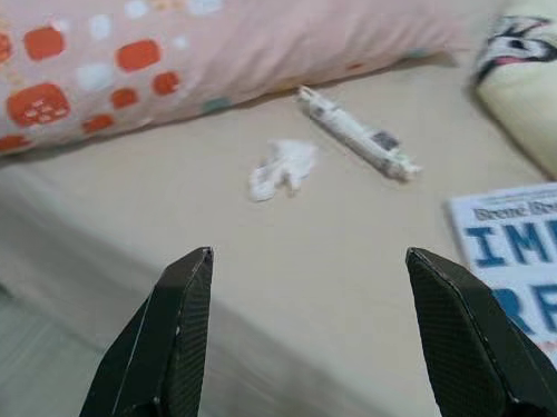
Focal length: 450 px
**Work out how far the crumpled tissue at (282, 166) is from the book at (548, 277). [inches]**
They're about 9.6 in apart.

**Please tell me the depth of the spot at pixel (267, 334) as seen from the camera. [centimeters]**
Depth: 34.7 cm.

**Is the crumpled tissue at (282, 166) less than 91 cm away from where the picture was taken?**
Yes.

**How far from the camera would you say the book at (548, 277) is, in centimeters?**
Maybe 37.8 cm.

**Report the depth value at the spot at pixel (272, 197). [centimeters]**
Looks like 40.9 cm.

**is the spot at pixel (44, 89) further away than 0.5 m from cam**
No.

